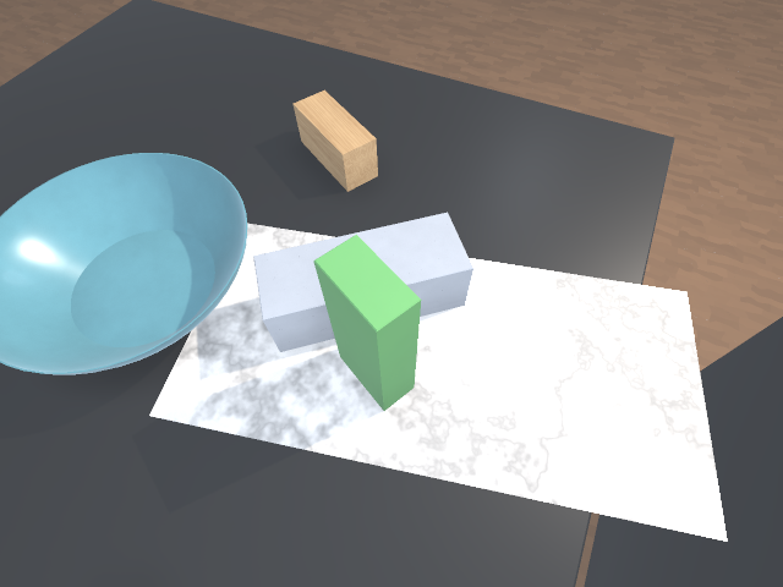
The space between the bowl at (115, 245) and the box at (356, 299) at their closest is 10.1 cm.
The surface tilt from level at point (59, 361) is 50°.
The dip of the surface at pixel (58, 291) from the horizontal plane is 42°.
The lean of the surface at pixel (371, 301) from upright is 90°.
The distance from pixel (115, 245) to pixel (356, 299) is 36.7 cm.
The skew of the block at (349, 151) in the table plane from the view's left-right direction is 54°.
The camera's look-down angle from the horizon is 58°.
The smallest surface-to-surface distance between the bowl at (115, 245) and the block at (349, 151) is 12.1 cm.
